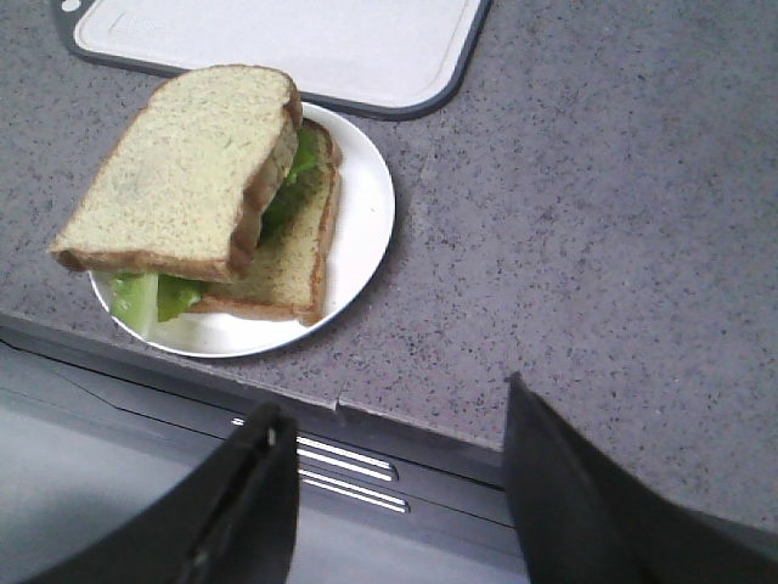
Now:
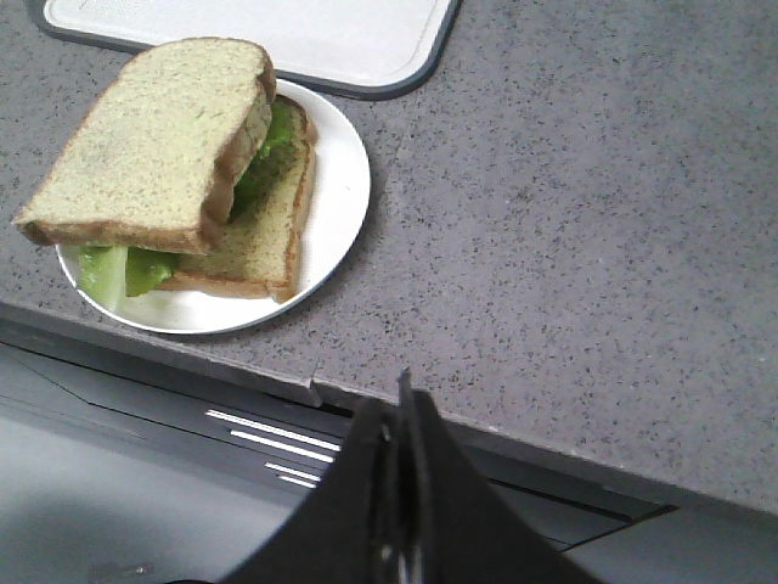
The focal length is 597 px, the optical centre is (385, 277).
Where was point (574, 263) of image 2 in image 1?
[600, 285]
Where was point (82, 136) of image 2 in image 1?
[113, 164]
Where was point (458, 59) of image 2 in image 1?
[482, 77]
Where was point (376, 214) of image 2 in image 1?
[400, 236]
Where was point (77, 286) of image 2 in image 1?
[110, 312]
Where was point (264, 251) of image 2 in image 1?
[290, 275]
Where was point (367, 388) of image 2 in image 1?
[392, 411]
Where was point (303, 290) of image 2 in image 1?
[329, 313]
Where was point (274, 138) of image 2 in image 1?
[300, 164]
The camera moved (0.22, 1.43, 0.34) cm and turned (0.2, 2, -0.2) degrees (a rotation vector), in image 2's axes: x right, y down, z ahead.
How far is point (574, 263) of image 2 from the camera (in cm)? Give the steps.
In image 1: (600, 285)
Lens distortion: small
With the camera's turn undone = (600, 285) rotated by (-0.2, -2, 0.2) degrees = (577, 288)
Parallax in y = 288 - 263 = 25 px
Pixels from centre = 288 - 277 = 11 px
Depth = (focal length · move down - pixels from centre · move ahead) / parallax = (597 · 1.43 - 11 · 0.34) / 25 = (853.71 - 3.74) / 25 = 849.97 / 25 = 34.0 cm
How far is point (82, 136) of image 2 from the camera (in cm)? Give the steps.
In image 1: (113, 164)
Lens distortion: small
With the camera's turn undone = (113, 164) rotated by (-0.2, -2, 0.2) degrees = (88, 163)
Parallax in y = 163 - 136 = 27 px
Pixels from centre = 163 - 277 = -114 px
Depth = (focal length · move down - pixels from centre · move ahead) / parallax = (597 · 1.43 - (-114) · 0.34) / 27 = (853.71 - (-38.76)) / 27 = 892.47 / 27 = 33.1 cm
